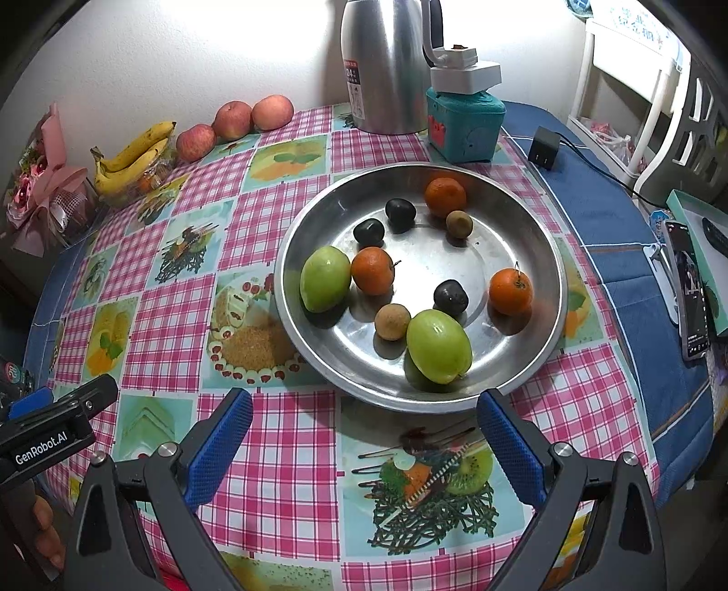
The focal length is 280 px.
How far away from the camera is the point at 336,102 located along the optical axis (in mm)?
421

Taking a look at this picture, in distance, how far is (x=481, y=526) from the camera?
12.5cm

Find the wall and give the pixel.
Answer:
(246, 50)

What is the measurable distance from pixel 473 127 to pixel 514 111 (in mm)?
282

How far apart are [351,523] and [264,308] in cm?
18.5

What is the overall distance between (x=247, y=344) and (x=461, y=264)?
197 millimetres

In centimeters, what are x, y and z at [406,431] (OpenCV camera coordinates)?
(2.9, 7.9, 17.2)

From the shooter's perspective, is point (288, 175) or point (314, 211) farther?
point (288, 175)

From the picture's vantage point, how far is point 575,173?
0.282 m

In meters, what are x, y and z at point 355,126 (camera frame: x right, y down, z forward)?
(-0.012, -0.291, 0.365)

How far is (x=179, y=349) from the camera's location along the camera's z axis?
0.227m

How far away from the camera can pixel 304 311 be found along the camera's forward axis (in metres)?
0.208

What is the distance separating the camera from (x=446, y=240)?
0.245m

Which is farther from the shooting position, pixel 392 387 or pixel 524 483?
pixel 392 387

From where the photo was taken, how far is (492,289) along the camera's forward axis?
196 mm

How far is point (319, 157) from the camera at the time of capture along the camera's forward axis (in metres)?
0.328

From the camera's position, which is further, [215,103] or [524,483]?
[215,103]

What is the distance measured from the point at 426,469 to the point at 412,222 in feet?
0.706
